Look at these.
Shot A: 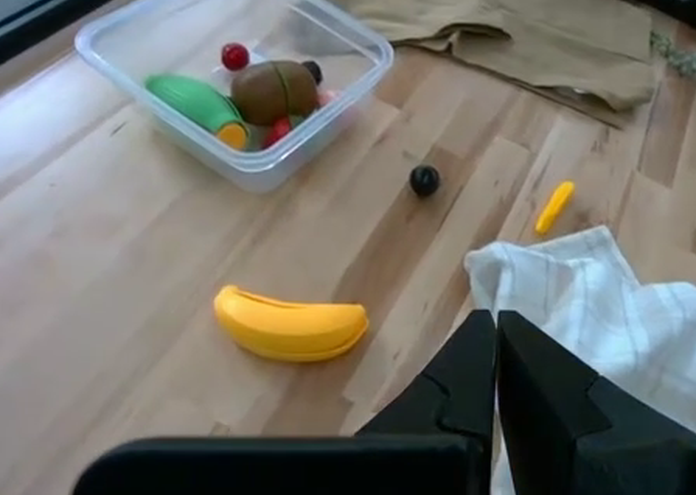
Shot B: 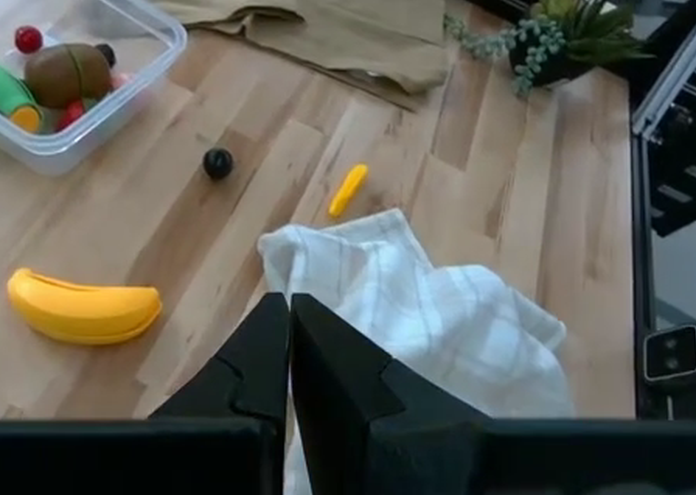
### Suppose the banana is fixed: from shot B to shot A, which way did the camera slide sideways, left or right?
Left.

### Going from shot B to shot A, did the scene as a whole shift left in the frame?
No.

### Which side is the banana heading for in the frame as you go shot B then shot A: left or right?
Right.

